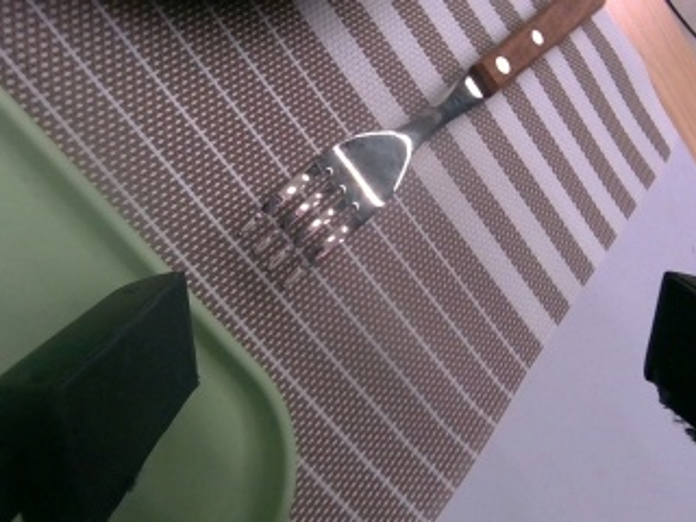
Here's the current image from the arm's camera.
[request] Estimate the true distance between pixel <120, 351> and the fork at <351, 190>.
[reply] 3.5 in
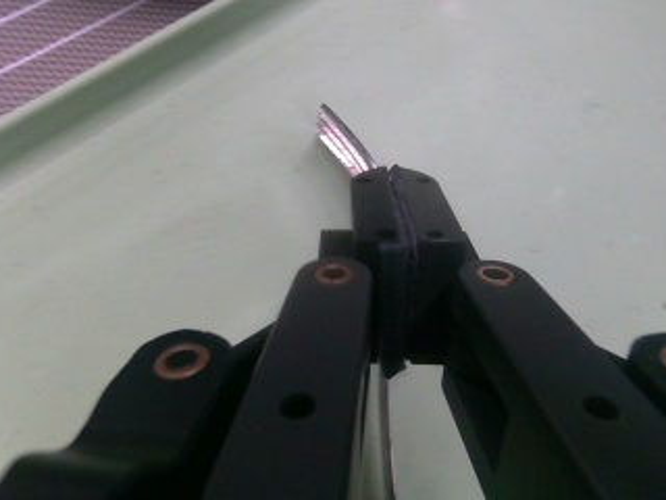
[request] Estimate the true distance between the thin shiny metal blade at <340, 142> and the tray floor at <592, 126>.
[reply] 3.5 in
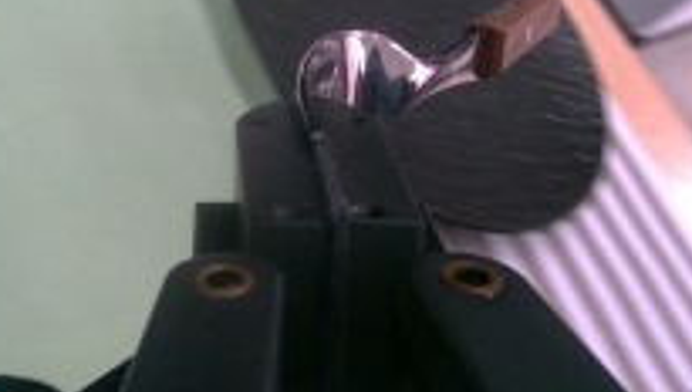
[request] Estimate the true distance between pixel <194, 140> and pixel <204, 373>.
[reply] 8.5 in
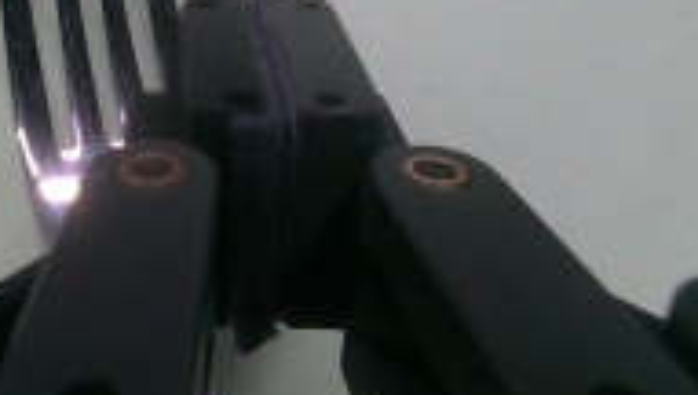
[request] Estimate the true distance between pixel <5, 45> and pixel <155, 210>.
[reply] 1.6 in
